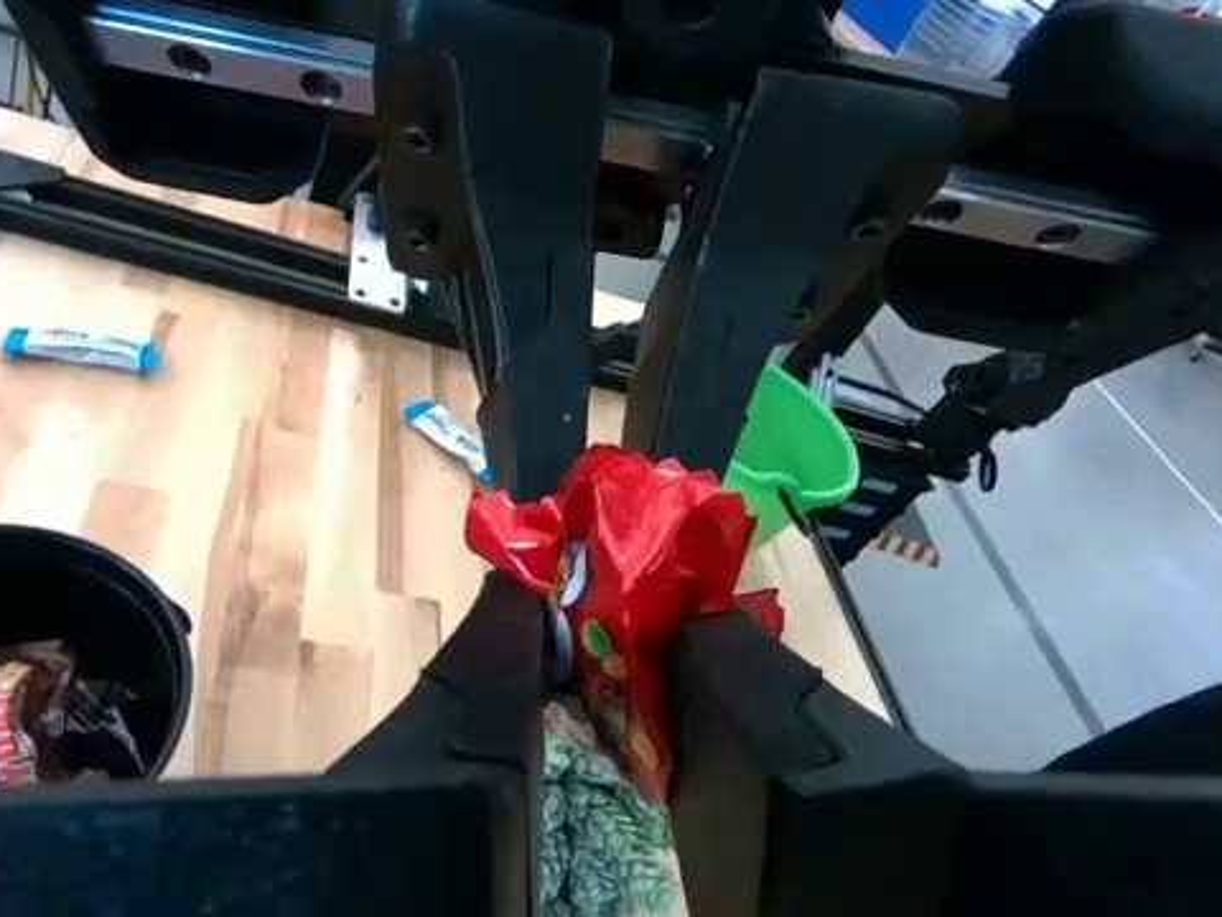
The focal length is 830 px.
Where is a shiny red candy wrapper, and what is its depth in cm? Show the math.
Position in the image: (627, 546)
Edge pixels: (572, 644), (752, 523)
Span in the image = sqrt((752 - 572)^2 + (644 - 523)^2) = 217 px
Actual span: about 2.6 cm
Distance = focal length * actual span / span in the image = 830 * 2.6 / 217 = 9.9 cm
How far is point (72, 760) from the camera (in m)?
0.34
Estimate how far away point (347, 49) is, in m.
0.12
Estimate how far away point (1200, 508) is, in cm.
346.7
